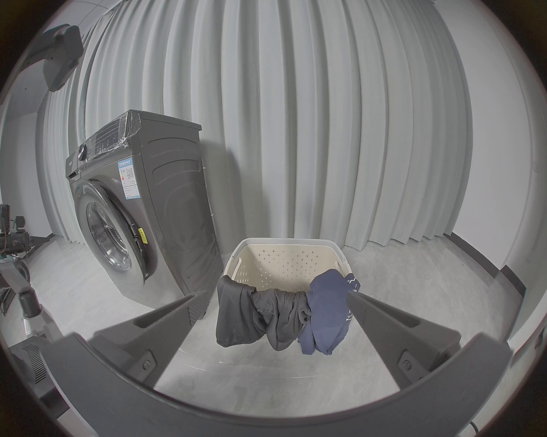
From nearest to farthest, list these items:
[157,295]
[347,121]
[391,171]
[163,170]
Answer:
1. [163,170]
2. [157,295]
3. [347,121]
4. [391,171]

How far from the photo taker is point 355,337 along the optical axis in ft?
1.546

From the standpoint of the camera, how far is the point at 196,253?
58.5 centimetres

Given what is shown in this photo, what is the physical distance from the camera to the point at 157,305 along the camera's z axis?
539 millimetres

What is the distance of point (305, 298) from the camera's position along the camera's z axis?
0.348m

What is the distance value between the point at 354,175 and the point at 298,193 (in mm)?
365

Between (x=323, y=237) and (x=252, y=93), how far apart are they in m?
0.991

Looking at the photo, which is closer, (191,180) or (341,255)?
(341,255)

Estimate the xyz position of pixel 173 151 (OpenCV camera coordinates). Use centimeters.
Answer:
(-34.7, -23.2, 42.8)

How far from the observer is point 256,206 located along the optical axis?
2.958 ft

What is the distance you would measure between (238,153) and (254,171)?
0.461 ft

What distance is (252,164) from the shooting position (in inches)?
31.22

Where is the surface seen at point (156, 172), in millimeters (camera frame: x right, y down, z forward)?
(-348, -135, 358)

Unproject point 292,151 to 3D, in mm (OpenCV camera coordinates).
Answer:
(102, -367, 766)

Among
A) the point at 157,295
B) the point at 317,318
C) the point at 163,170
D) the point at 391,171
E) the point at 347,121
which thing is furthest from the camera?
the point at 391,171

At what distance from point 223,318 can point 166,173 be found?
0.481m

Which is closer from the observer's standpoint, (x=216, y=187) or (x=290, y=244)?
(x=290, y=244)

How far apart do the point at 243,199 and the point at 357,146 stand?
72.6 centimetres

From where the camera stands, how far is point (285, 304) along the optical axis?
0.345m

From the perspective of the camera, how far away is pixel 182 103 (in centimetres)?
63.5

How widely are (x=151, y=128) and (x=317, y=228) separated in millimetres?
973

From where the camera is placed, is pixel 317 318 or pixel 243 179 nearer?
pixel 317 318

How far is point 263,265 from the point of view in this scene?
2.089 ft
